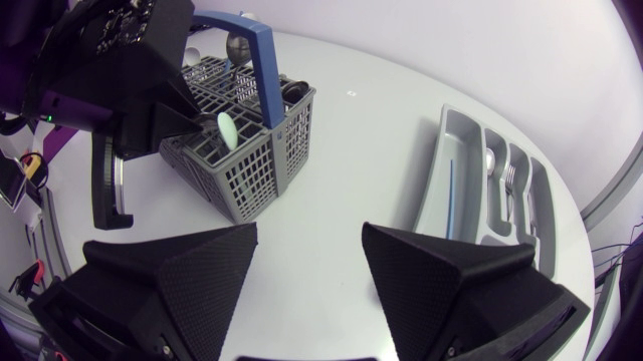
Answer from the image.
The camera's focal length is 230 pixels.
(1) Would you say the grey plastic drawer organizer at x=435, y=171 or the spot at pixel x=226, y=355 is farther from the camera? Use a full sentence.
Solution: Given the grey plastic drawer organizer at x=435, y=171 and the spot at pixel x=226, y=355, the farther one from the lens is the grey plastic drawer organizer at x=435, y=171.
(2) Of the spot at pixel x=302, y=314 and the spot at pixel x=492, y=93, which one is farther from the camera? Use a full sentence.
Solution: Of the pair the spot at pixel x=492, y=93 and the spot at pixel x=302, y=314, the one farther out is the spot at pixel x=492, y=93.
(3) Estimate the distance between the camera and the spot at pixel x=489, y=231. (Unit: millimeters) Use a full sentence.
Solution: The camera sees the spot at pixel x=489, y=231 at a depth of 216 mm.
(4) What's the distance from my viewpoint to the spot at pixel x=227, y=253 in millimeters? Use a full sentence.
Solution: The camera is separated from the spot at pixel x=227, y=253 by 79 mm.
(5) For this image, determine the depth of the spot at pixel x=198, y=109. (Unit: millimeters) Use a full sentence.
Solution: From the viewpoint of this photo, the spot at pixel x=198, y=109 is 171 mm away.
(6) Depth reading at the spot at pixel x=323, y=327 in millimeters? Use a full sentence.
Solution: The spot at pixel x=323, y=327 appears at a camera distance of 195 mm.
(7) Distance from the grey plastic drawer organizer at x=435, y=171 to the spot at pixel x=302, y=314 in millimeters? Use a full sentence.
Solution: Between the spot at pixel x=302, y=314 and the grey plastic drawer organizer at x=435, y=171, the distance is 235 mm.
